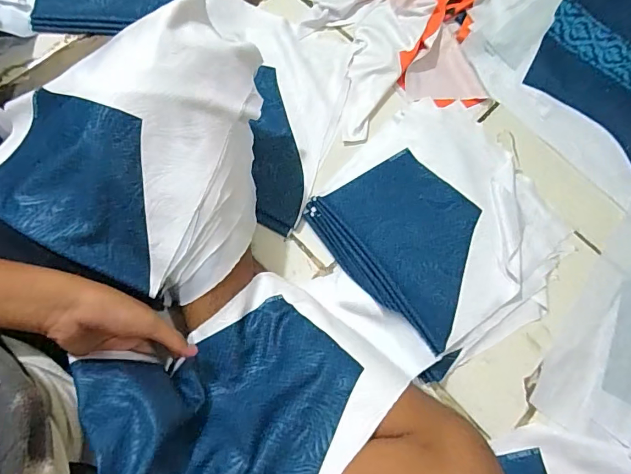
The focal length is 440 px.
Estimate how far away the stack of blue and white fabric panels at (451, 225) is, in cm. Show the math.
Opposite edges: (370, 139), (540, 318)
Real span: about 34.0 cm
Span in pixels = sqrt((540 - 370)^2 + (318 - 139)^2) = 247 px
Distance from the camera = focal length * real span / span in pixels = 440 * 34.0 / 247 = 60.6 cm
